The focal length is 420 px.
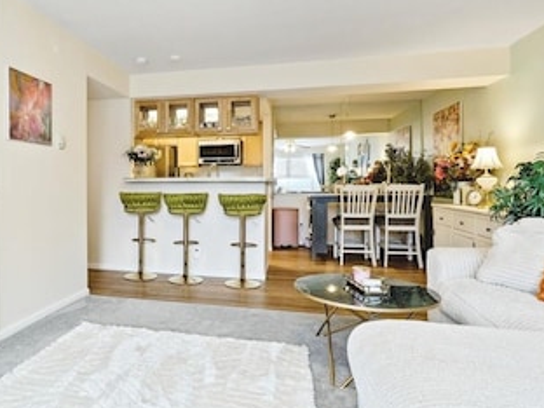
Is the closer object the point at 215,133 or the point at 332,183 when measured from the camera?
the point at 215,133

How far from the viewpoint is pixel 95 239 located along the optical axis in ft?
16.4

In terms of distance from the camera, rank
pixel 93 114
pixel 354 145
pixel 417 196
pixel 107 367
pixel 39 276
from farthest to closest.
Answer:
pixel 354 145 → pixel 417 196 → pixel 93 114 → pixel 39 276 → pixel 107 367

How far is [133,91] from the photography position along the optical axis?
4879 millimetres

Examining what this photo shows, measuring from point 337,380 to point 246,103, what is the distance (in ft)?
11.2

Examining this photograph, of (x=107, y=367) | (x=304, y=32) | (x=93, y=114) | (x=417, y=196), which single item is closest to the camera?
(x=107, y=367)

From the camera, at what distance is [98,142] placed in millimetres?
4940

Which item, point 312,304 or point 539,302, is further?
point 312,304

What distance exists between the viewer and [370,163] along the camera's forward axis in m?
8.41

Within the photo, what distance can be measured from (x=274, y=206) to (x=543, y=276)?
15.4ft

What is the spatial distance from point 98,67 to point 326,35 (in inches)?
89.0

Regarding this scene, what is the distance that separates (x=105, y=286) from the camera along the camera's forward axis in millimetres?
4160

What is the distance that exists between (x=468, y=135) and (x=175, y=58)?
3548 millimetres

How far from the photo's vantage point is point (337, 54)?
4.50 meters

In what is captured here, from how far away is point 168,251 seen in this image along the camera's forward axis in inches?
194

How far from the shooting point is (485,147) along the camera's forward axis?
16.4ft

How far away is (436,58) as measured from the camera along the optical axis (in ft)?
15.0

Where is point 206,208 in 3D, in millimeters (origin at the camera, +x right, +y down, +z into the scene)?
(-796, 31, 4786)

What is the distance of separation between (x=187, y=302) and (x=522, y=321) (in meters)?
2.42

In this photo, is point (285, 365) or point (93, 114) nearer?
point (285, 365)

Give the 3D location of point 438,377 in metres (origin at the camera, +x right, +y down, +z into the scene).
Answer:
(0.48, 0.53, 1.52)

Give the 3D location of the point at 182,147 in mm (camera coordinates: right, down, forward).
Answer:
(-1310, -816, 5749)

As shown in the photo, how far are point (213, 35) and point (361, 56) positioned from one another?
5.63 ft
